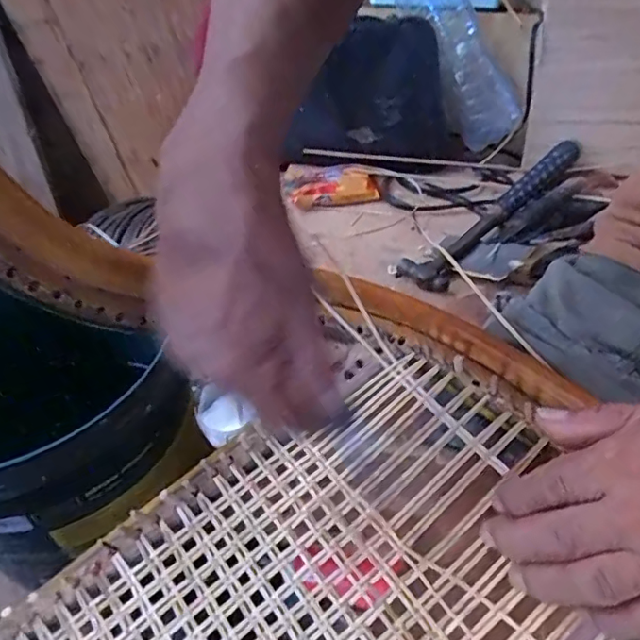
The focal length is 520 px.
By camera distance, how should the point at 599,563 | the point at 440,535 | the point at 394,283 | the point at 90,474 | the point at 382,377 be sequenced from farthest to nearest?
the point at 394,283
the point at 90,474
the point at 382,377
the point at 440,535
the point at 599,563

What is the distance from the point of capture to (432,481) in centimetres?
29.8

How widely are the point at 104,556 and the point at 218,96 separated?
0.257 metres

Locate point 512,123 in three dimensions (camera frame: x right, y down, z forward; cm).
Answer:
(24.9, -25.5, 67.9)

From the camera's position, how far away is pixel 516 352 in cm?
33.8

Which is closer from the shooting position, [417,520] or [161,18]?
[417,520]

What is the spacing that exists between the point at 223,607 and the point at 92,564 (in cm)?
8.4

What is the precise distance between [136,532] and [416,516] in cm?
16.2

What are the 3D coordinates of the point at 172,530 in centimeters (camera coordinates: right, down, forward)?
(-8.6, 12.2, 30.4)

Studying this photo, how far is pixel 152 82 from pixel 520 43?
67.0 centimetres

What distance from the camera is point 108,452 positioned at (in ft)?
1.440

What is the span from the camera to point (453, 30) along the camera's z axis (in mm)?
657

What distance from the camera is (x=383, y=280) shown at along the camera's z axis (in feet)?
1.730

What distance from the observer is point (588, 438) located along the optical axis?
0.258m

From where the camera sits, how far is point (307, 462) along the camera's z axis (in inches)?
12.39

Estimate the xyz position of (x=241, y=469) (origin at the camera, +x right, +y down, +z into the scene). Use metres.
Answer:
(-0.048, 0.091, 0.319)

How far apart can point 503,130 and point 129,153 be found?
2.065ft

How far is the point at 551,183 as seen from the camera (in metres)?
0.612

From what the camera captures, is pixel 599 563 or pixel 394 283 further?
pixel 394 283

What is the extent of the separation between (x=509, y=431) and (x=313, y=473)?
0.385 ft

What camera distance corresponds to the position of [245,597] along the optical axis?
27.9 cm

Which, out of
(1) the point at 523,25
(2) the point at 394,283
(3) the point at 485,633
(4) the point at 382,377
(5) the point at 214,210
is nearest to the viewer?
(5) the point at 214,210
